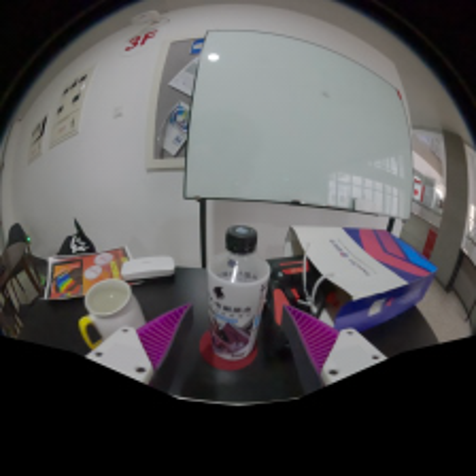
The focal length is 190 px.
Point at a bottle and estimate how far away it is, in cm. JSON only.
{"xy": [239, 279], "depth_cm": 16.5}
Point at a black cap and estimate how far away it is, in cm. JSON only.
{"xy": [241, 239], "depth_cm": 16.1}
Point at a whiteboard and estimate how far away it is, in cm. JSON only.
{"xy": [275, 117], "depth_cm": 57.7}
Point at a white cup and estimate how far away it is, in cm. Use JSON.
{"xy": [111, 304], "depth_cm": 20.7}
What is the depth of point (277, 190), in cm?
66.0
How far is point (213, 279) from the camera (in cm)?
17.3
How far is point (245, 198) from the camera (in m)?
0.667
